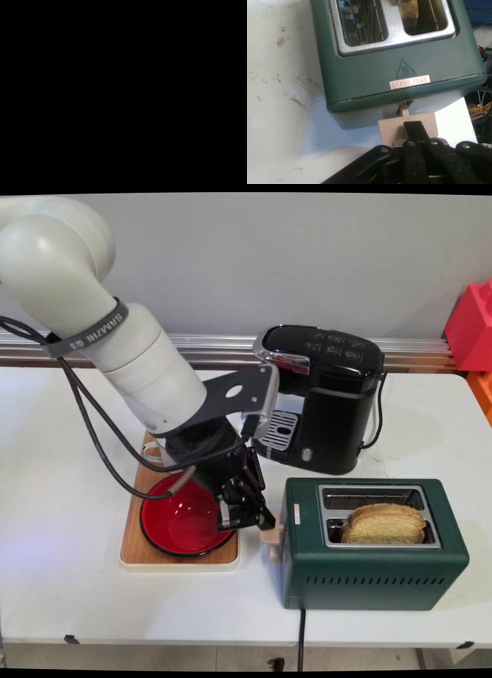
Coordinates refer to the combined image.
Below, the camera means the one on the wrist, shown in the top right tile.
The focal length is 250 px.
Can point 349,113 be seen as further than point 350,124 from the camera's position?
No

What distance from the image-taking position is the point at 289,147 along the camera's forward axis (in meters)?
0.33

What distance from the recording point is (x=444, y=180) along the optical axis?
11.1cm

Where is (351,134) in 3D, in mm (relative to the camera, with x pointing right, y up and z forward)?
(-24, -57, 334)

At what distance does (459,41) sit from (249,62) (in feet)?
0.95

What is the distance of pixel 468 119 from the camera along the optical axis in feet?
1.12

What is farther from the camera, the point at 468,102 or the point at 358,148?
the point at 468,102

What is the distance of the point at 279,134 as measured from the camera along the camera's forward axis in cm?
33.2

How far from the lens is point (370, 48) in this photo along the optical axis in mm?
193

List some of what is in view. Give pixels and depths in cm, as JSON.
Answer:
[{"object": "toaster lever", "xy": [408, 123], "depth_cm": 17.4}]

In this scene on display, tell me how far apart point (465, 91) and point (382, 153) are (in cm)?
11.5

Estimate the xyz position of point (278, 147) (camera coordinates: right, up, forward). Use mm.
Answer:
(-119, -73, 328)

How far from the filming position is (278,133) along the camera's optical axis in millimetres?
333

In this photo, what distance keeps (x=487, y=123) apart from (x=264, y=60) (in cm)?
54.5

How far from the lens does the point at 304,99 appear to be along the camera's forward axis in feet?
1.13

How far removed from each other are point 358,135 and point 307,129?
0.225 feet

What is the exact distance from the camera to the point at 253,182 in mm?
316

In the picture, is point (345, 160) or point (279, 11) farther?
point (279, 11)
